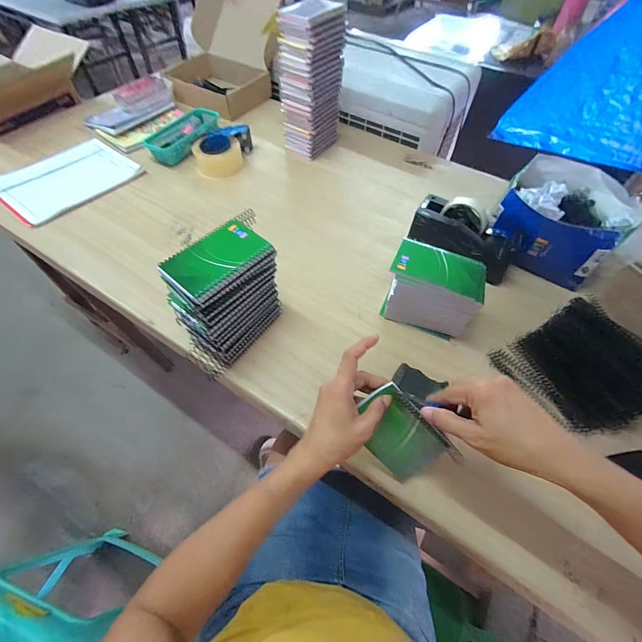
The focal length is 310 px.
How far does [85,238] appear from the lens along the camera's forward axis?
0.685 meters

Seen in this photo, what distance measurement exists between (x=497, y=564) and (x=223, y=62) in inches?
63.13

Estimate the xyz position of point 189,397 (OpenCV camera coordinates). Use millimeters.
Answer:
(-613, 358, 1462)

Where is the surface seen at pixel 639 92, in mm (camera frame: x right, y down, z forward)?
(1446, -1037, 1425)

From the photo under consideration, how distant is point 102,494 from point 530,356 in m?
1.596

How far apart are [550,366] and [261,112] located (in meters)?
1.118

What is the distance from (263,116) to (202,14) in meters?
0.460

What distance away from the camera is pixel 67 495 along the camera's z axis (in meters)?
1.277

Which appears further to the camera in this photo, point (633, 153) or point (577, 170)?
point (633, 153)

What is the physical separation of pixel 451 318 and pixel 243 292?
1.101 feet

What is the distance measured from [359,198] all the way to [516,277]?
40.8cm

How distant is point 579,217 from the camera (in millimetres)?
665

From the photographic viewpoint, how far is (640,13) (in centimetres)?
112.8

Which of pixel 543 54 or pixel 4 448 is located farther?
pixel 543 54

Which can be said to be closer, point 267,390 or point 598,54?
point 267,390

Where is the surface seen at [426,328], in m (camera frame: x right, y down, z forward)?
(0.194, 0.014, 0.576)

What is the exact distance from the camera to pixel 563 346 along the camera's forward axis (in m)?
0.504

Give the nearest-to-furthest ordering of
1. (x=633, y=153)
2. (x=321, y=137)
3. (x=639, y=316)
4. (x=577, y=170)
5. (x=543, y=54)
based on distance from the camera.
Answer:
(x=639, y=316), (x=577, y=170), (x=321, y=137), (x=633, y=153), (x=543, y=54)

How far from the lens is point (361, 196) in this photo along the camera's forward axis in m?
0.802

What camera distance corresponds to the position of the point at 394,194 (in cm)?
78.6

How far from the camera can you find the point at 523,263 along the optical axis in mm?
639

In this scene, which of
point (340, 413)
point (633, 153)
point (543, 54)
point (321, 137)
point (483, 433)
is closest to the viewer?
point (483, 433)

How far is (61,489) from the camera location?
4.224 feet
